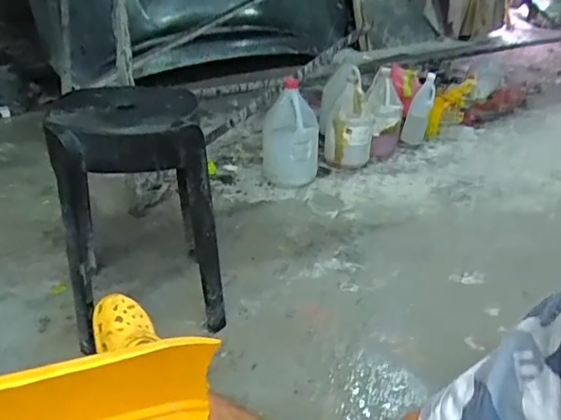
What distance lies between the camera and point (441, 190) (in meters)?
1.571

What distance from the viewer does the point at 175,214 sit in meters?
1.371

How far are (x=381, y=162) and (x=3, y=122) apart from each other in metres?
1.335

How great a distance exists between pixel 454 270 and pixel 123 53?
94.0 centimetres

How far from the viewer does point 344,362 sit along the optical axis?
94.3cm

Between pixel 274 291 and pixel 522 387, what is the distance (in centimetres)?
94.1

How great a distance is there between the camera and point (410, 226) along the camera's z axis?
54.99 inches

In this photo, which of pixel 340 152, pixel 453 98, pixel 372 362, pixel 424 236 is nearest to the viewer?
pixel 372 362

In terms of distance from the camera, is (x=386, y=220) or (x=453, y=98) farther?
(x=453, y=98)

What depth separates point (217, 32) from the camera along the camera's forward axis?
6.642ft

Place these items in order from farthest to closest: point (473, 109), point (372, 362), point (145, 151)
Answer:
point (473, 109)
point (372, 362)
point (145, 151)

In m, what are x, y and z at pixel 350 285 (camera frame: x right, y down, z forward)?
(0.161, 0.173, 1.155)

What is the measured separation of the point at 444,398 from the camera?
0.269m

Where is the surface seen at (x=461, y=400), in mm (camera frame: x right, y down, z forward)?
(92, 96, 255)

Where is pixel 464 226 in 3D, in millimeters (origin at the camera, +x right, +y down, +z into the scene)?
(514, 46, 1405)

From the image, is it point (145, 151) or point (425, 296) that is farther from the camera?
point (425, 296)

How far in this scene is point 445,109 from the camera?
1750 mm

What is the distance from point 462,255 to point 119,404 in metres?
0.981

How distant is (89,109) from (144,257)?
40.8 cm

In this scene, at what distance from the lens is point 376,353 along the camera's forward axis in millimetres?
976

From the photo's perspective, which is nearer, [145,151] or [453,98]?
[145,151]

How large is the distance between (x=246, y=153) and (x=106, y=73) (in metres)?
0.662

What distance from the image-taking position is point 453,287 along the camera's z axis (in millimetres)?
1170
